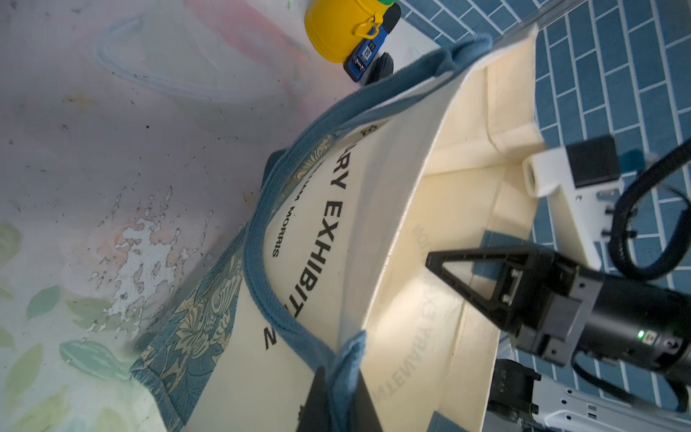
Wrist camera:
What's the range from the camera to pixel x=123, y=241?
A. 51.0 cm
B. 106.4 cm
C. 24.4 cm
C.

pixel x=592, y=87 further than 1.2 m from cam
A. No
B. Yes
A.

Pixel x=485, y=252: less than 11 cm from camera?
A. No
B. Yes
A.

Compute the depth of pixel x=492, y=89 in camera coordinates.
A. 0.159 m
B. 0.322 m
A.

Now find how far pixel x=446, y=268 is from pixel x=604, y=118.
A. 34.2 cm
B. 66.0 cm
B.

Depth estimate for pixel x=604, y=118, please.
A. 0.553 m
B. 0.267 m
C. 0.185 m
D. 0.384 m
A.

